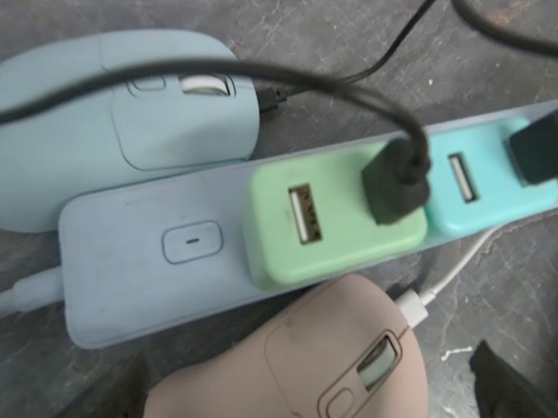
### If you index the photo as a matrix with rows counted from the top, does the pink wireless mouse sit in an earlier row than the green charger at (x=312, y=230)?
no

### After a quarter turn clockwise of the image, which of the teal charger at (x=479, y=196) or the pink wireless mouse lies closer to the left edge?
the pink wireless mouse

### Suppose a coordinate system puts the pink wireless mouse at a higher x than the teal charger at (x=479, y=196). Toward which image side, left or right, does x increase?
left

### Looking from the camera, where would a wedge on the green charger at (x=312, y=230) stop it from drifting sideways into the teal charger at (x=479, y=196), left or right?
right

